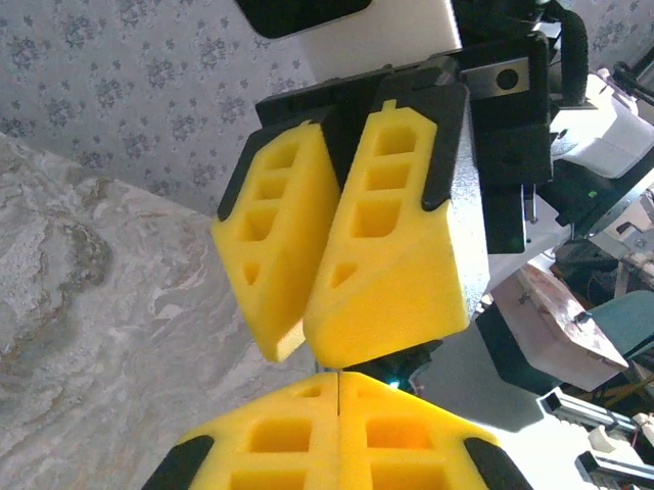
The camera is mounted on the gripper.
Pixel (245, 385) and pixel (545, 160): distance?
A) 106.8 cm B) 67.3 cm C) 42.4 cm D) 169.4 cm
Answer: C)
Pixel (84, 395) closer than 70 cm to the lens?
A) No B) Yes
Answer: B)
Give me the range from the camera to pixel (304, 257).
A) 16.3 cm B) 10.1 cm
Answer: B)
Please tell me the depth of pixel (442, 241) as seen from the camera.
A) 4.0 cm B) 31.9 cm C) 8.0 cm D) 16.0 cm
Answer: C)
